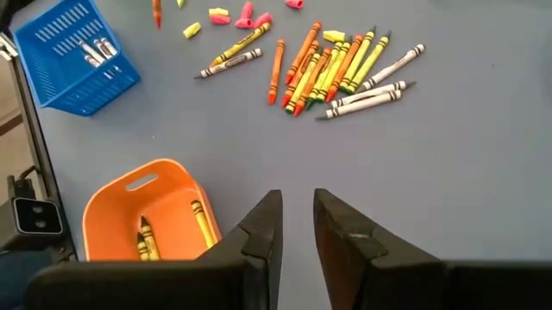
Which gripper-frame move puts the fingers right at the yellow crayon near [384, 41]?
0.108 m to the right, 0.063 m up, 0.237 m forward
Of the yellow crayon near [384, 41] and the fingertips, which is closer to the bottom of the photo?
the fingertips
